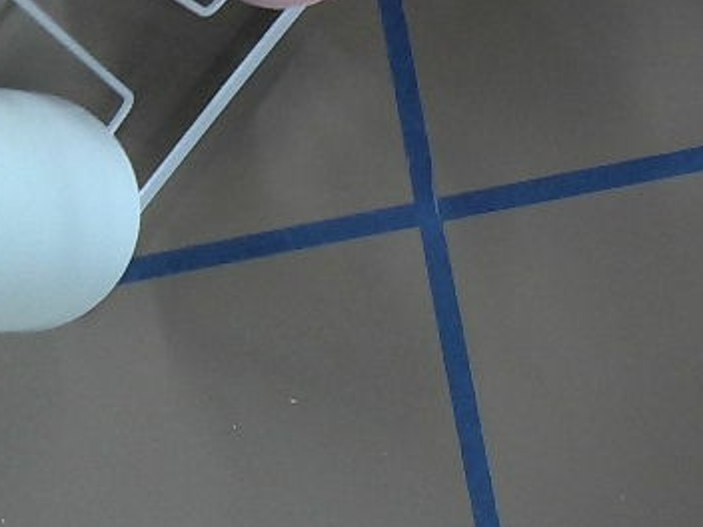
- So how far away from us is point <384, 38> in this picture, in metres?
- 0.373m
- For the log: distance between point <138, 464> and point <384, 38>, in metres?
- 0.198m
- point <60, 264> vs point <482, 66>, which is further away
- point <482, 66>
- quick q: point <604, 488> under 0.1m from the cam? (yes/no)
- no
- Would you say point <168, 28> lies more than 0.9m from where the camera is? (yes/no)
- no
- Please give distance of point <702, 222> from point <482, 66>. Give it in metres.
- 0.107m
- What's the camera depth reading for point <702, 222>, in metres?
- 0.360m
